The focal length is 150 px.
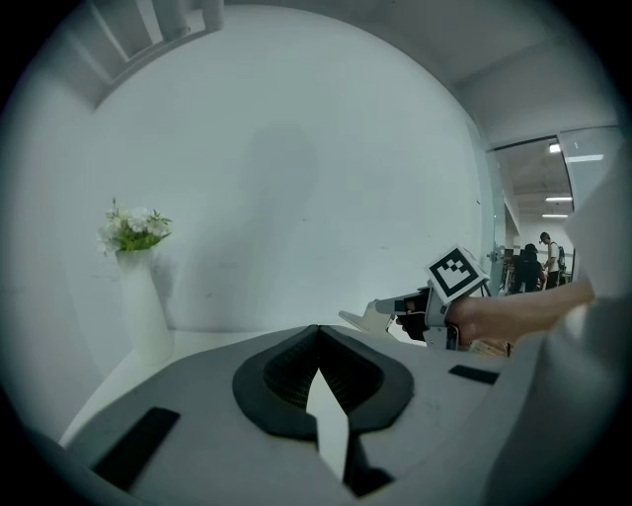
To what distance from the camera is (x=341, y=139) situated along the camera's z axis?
412 mm

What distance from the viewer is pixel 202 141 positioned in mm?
294

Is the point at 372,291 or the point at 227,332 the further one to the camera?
the point at 372,291

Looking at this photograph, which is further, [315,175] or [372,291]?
[372,291]

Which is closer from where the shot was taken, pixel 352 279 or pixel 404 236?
pixel 352 279

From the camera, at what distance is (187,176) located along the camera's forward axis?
0.968 ft

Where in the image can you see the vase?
(138, 305)

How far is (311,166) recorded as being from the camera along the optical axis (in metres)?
0.395

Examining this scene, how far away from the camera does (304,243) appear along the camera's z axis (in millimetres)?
410

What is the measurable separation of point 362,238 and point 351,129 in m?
0.379

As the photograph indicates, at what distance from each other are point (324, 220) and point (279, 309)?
0.285 metres

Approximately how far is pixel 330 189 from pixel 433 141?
0.713 meters

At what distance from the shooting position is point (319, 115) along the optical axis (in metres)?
0.382

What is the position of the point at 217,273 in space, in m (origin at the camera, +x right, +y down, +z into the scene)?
(-0.257, 0.056, 0.344)

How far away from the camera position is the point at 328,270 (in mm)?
438

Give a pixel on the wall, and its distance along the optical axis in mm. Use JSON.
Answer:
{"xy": [296, 147], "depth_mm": 376}

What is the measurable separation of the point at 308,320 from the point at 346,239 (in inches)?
10.72

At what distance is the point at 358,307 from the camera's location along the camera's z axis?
0.481 meters

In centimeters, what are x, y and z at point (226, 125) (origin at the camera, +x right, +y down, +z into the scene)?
(-25.5, -36.0, 30.7)
